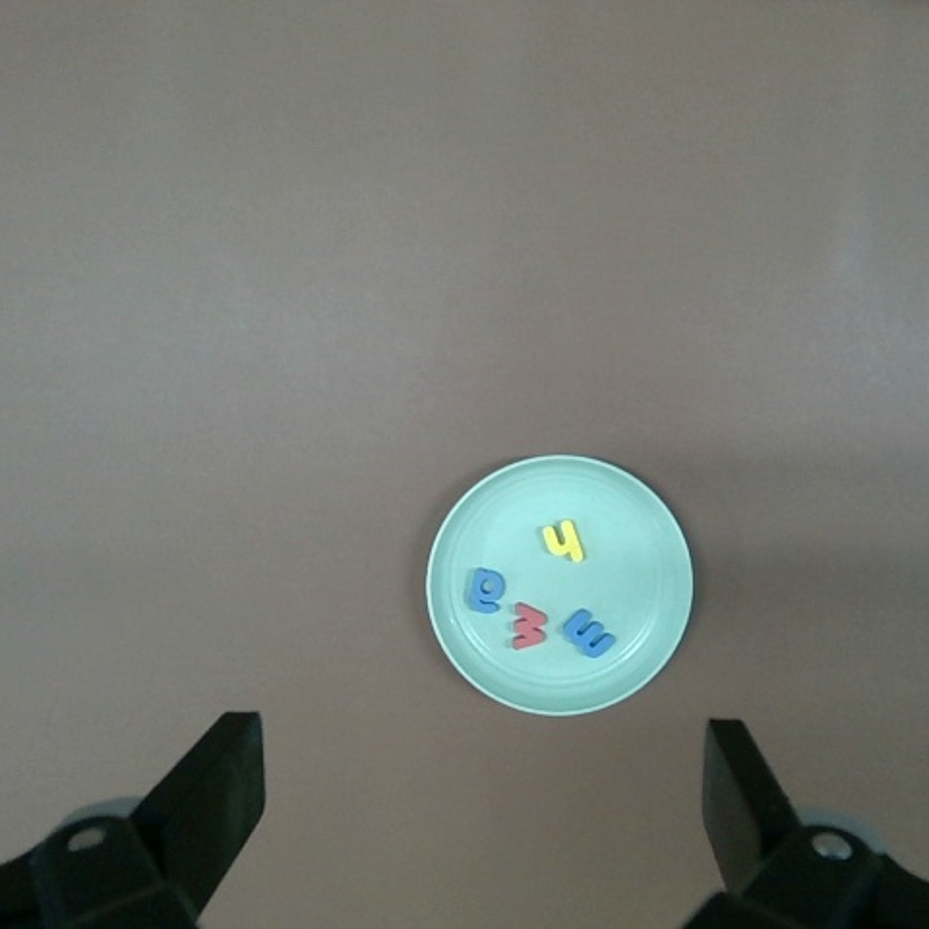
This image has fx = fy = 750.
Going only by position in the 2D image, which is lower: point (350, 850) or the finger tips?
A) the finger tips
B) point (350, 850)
B) point (350, 850)

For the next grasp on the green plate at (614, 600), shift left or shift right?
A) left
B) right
B) right

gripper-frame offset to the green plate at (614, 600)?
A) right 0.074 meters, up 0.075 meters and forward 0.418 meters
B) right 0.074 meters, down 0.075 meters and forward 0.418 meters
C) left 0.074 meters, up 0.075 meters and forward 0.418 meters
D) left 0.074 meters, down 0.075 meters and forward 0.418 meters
B) right 0.074 meters, down 0.075 meters and forward 0.418 meters

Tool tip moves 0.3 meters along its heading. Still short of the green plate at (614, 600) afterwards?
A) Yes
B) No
A) Yes

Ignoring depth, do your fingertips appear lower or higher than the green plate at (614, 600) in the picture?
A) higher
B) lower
B) lower

